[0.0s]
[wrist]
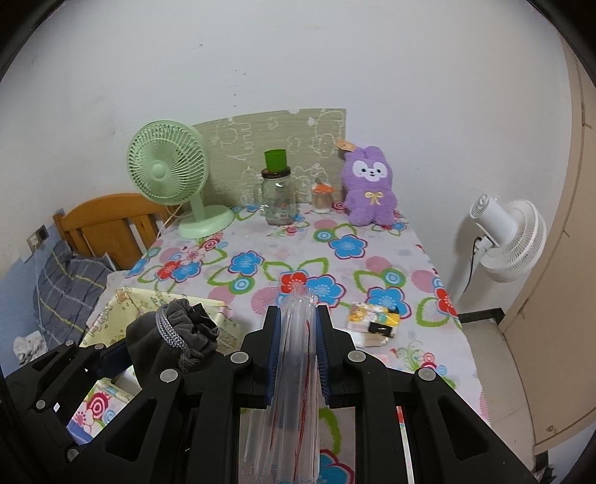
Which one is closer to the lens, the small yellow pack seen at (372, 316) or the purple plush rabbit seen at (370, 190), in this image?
Looks like the small yellow pack.
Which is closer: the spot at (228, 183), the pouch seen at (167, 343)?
The pouch seen at (167, 343) is the nearer one.
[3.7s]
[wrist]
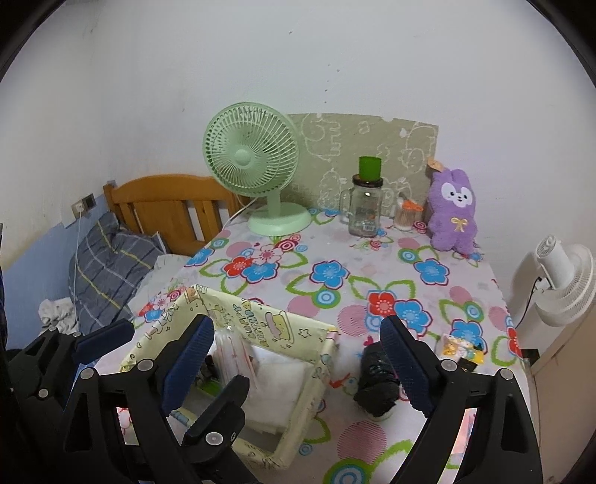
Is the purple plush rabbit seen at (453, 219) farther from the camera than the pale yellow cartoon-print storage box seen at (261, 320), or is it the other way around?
The purple plush rabbit is further away.
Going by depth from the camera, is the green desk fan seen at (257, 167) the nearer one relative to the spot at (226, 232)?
yes
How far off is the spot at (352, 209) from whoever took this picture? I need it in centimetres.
Roughly 51.4 cm.
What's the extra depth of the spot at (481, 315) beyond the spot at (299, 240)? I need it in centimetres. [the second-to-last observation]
Roughly 48.0 cm.
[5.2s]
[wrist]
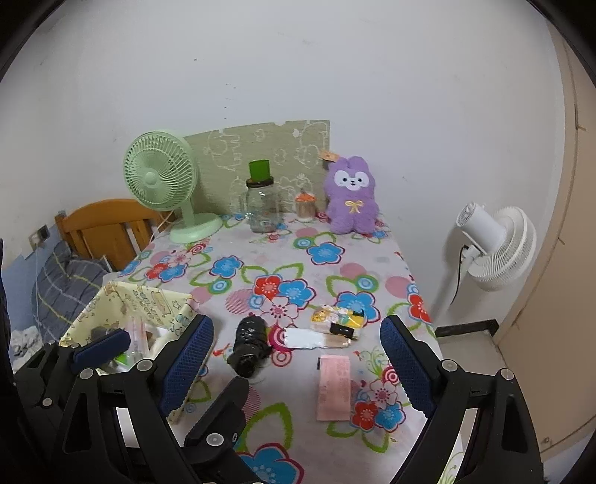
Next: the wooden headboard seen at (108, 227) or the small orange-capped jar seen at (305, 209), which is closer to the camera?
The closer one is the small orange-capped jar.
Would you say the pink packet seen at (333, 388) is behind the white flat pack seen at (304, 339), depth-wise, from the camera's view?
no
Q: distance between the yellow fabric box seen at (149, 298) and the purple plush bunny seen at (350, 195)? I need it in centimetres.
Roughly 49.2 cm.
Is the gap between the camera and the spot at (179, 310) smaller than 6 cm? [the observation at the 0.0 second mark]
no
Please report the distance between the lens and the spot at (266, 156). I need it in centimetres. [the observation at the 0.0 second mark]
Depth: 49.8 cm.
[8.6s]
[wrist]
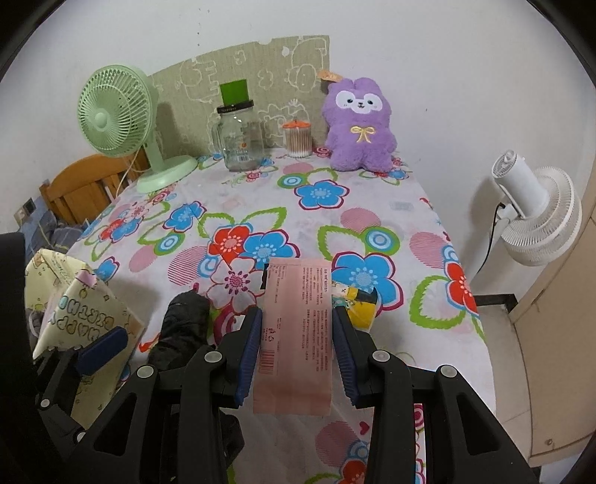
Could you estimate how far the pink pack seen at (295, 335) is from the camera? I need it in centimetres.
Maybe 11.4 cm.
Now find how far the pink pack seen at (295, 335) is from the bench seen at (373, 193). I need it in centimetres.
Estimated: 29.0 cm.
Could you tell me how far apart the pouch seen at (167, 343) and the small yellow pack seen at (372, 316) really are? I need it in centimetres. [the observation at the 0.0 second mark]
26.1 cm
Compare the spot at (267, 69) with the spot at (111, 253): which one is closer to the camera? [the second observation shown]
The closer one is the spot at (267, 69).
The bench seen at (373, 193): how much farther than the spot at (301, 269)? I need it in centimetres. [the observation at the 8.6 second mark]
Around 19.9 cm, I think.
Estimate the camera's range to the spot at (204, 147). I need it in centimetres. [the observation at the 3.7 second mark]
The depth is 44.6 cm.
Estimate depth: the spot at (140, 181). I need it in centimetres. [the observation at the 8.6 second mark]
Somewhere near 45.7 cm.
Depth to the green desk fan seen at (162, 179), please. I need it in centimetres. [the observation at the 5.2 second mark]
About 45.5 cm.
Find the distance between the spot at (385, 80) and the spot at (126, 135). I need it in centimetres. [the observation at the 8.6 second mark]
It's about 55.7 cm.
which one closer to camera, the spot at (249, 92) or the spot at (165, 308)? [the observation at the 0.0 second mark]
Should be the spot at (165, 308).
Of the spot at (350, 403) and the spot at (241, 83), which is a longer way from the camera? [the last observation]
My answer is the spot at (241, 83).
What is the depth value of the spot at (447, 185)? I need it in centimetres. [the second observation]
Somewhere near 46.0 cm.
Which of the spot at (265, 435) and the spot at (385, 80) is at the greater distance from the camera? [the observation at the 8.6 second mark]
Looks like the spot at (385, 80).
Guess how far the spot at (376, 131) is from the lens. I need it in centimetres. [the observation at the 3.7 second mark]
About 51.3 cm.
